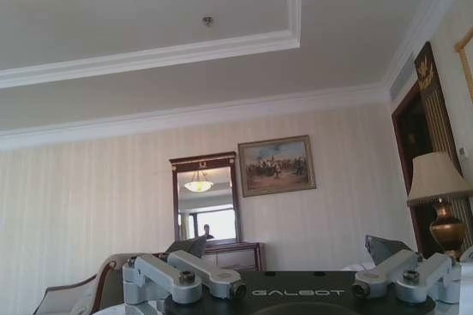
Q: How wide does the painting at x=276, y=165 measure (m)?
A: 0.792
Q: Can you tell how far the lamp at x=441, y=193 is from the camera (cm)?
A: 208.3
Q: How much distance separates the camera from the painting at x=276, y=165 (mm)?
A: 3666
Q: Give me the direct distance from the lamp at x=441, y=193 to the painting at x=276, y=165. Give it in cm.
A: 188.2
